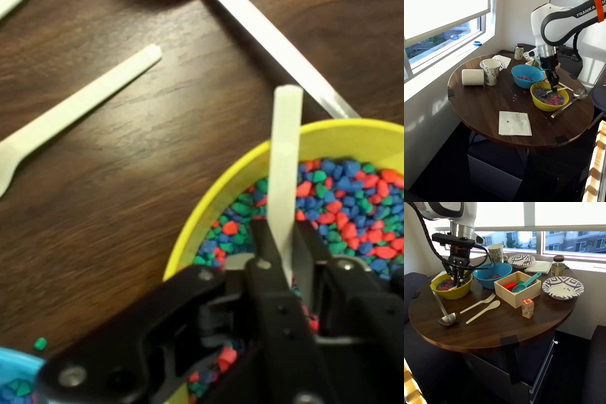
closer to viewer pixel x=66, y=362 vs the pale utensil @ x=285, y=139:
Pixel x=66, y=362
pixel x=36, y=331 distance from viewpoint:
0.196 m
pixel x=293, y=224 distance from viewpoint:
0.164 m
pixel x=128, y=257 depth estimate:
0.208 m
